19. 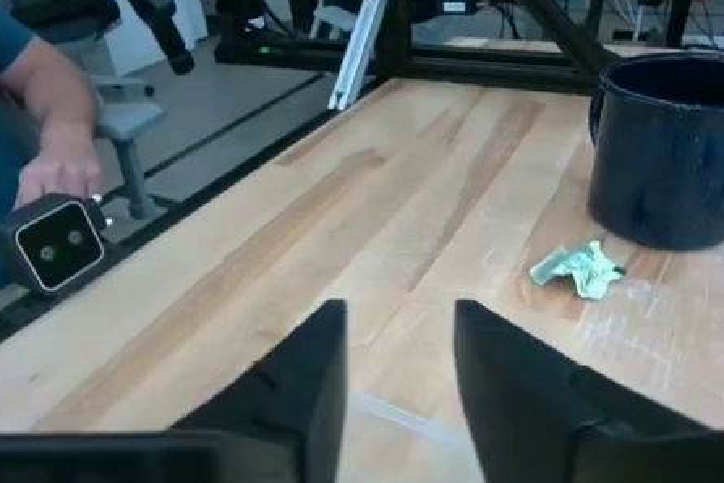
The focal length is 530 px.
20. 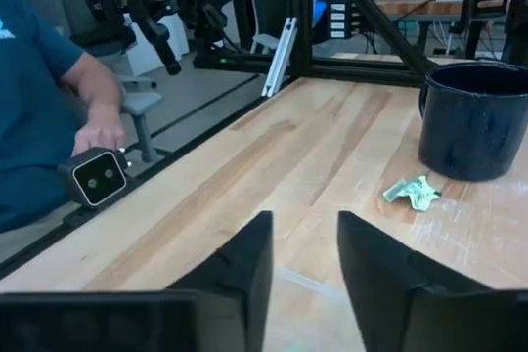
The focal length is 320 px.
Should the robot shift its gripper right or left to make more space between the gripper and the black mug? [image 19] Left
